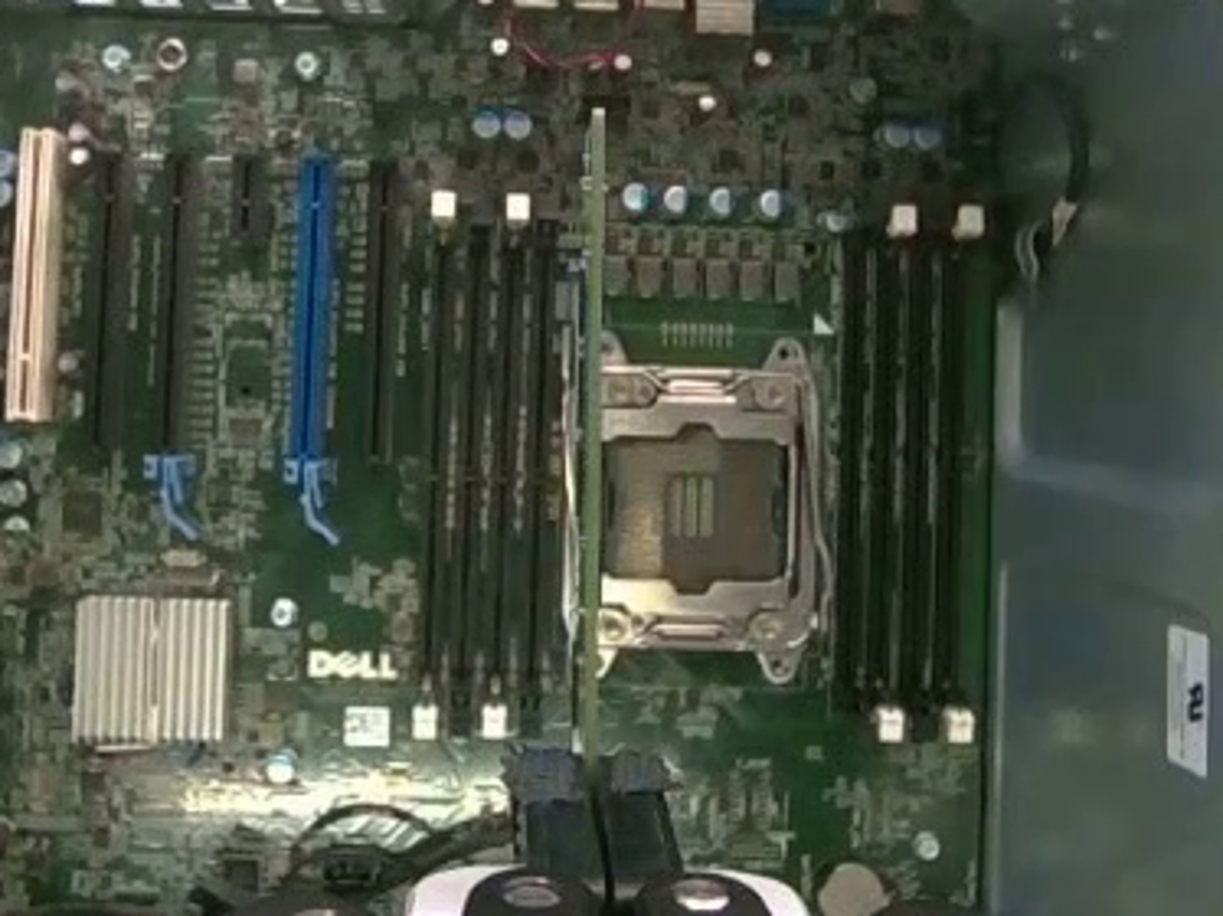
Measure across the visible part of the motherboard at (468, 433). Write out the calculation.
Actual size ≈ 24.4 cm
Opposite edges: (453, 8), (482, 819)
Size in pixels = √((482 - 453)² + (819 - 8)²) = 812 px
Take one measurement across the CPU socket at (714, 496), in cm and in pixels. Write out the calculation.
Actual size ≈ 8.3 cm
Opposite edges: (711, 650), (718, 369)
Size in pixels = √((718 - 711)² + (650 - 369)²) = 281 px
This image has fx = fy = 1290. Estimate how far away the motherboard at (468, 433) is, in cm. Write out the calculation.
Distance = focal length × actual size / size in pixels = 1290 × 24.4 / 812 = 38.8 cm
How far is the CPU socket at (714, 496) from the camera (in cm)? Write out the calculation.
Distance = focal length × actual size / size in pixels = 1290 × 8.3 / 281 = 38.1 cm
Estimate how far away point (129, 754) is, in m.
0.380
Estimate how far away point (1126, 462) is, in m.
0.311
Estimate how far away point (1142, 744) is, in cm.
29.7
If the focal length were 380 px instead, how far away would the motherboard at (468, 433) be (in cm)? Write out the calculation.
Distance = focal length × actual size / size in pixels = 380 × 24.4 / 812 = 11.4 cm
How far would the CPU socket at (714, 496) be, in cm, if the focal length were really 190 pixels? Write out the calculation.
Distance = focal length × actual size / size in pixels = 190 × 8.3 / 281 = 5.6 cm
